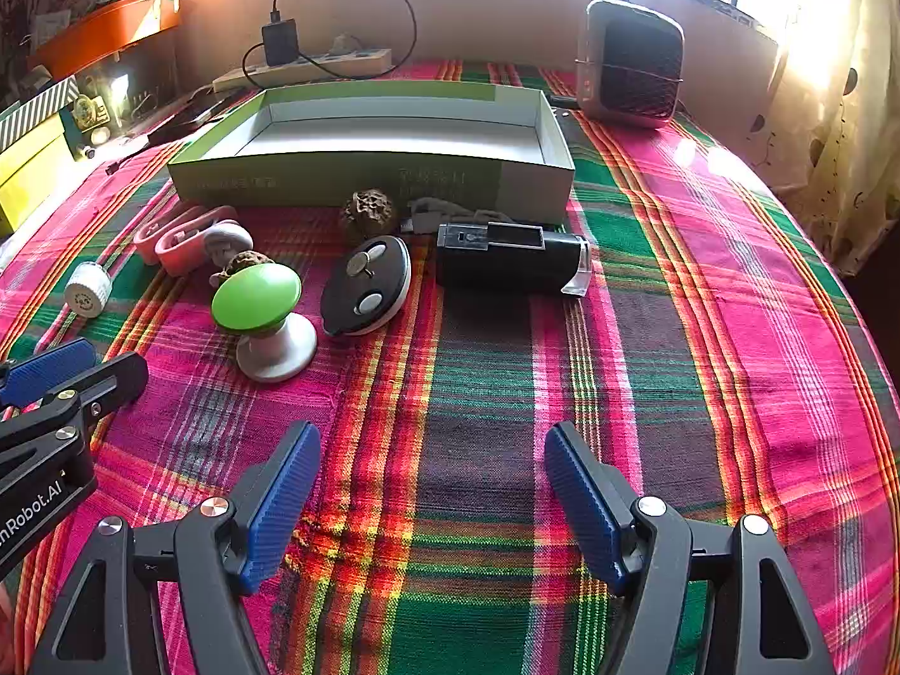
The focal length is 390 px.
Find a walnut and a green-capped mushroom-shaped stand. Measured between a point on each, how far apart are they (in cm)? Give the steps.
Walnut: at (370, 213), depth: about 16.7 cm
Green-capped mushroom-shaped stand: at (254, 305), depth: about 11.9 cm
Gap across the image: about 5.4 cm
Depth gap = 16.7 - 11.9 = 4.8 cm
Distance = sqrt(gap across the image^2 + depth gap^2) = sqrt(5.4^2 + 4.8^2) = 7.2 cm
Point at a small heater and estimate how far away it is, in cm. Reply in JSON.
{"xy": [630, 47], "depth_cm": 25.5}
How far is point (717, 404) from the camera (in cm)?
12.6
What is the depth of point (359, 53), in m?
0.413
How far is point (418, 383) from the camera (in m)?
0.136
